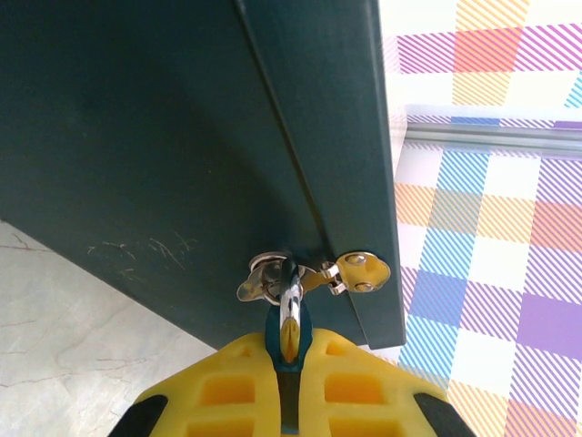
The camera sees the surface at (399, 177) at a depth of 30.6 inches.
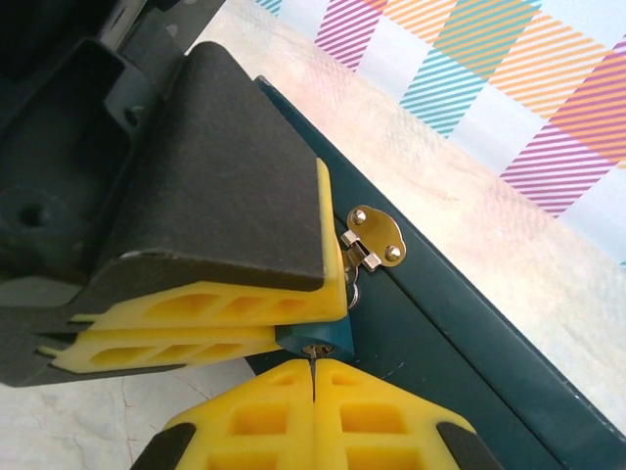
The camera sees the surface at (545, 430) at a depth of 3.7 inches.
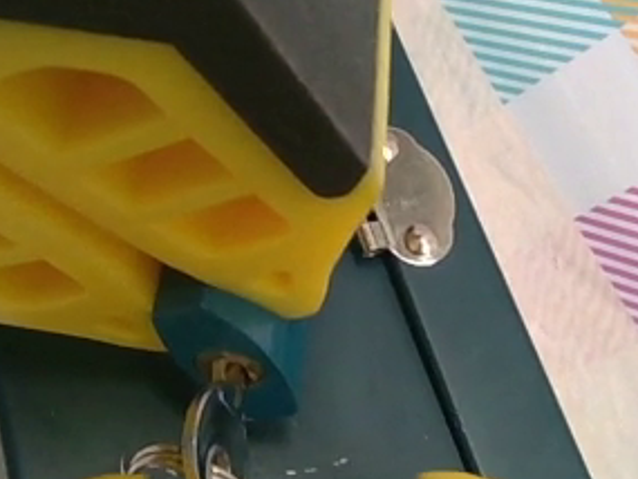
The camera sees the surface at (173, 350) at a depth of 3.9 inches.
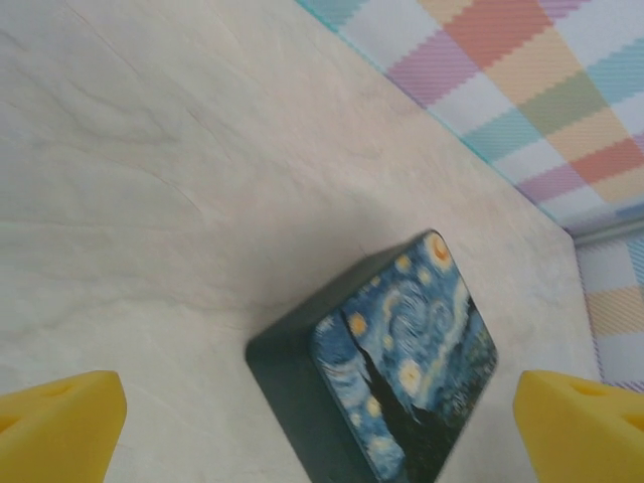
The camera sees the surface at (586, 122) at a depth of 22.3 inches.
